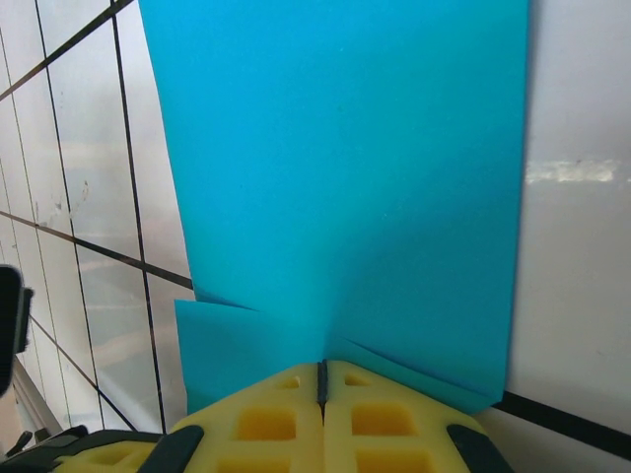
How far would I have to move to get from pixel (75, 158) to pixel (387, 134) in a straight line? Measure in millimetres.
196
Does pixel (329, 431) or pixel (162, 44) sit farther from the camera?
pixel (162, 44)
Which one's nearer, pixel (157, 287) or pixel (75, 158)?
pixel (157, 287)
